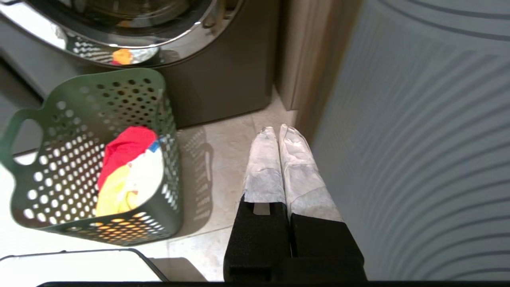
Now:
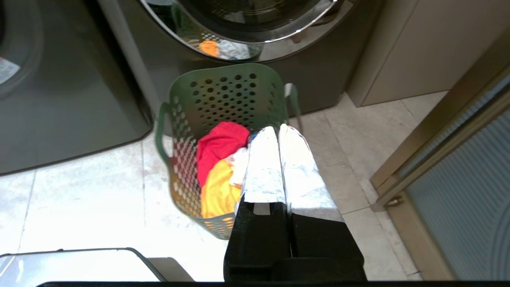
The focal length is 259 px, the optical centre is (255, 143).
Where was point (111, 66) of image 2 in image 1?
out of view
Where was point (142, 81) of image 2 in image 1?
[34, 86]
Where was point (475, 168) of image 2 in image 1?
[332, 179]
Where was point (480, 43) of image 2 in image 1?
hidden
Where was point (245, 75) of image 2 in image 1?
[139, 80]
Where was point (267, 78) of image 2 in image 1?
[159, 82]
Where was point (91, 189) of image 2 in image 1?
out of view
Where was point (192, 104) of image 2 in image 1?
[89, 109]
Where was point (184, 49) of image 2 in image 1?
[63, 54]
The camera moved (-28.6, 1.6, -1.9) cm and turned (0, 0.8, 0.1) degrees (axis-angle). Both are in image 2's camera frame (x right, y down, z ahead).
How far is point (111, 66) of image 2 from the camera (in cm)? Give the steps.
In image 1: out of view, so can't triangulate
Depth by eye ≈ 64.3 cm
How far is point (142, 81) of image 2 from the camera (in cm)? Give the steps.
In image 1: (34, 86)
Lens distortion: small
Corrected for the turn = (34, 86) rotated by (0, -0.8, -0.1) degrees = (28, 86)
Disparity in x = 28 - 142 = -114 px
Pixels from centre = 28 - 255 = -227 px
Depth = (focal length × move right - pixels from centre × move ahead) / disparity = (259 × (-28.6) - (-227) × (-1.9)) / (-114) = (-7407.4 - 431.3) / (-114) = -7838.7 / (-114) = 68.8 cm
